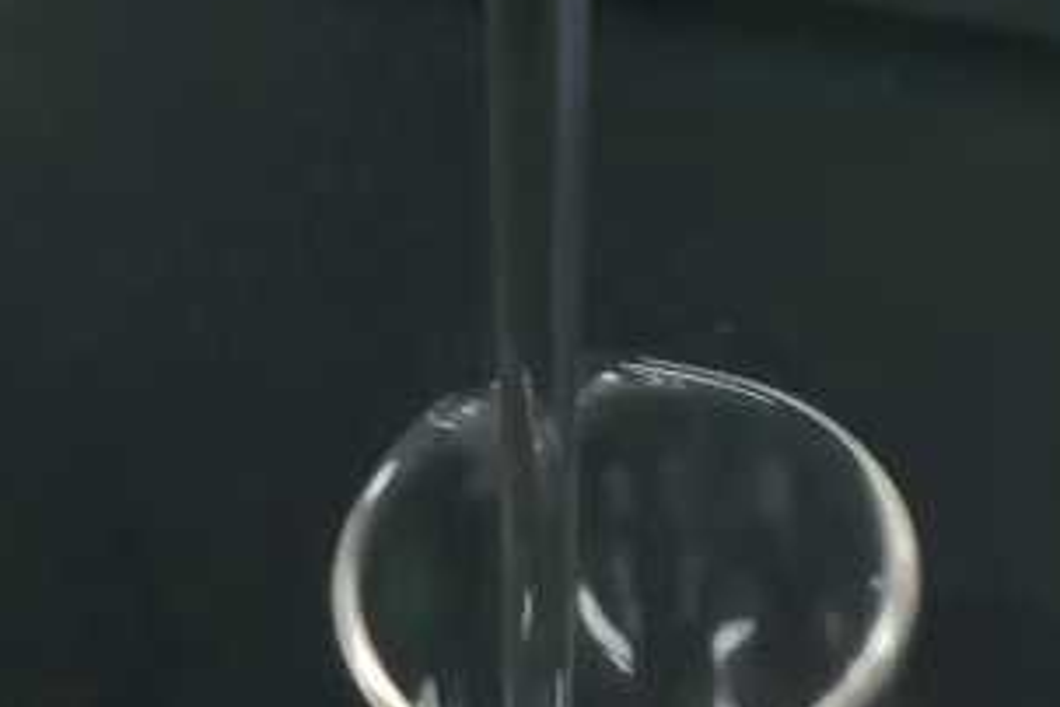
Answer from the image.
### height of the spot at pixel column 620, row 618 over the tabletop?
0.058 metres

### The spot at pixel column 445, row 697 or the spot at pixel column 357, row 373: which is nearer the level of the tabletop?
The spot at pixel column 357, row 373

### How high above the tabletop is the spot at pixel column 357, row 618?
0.097 metres

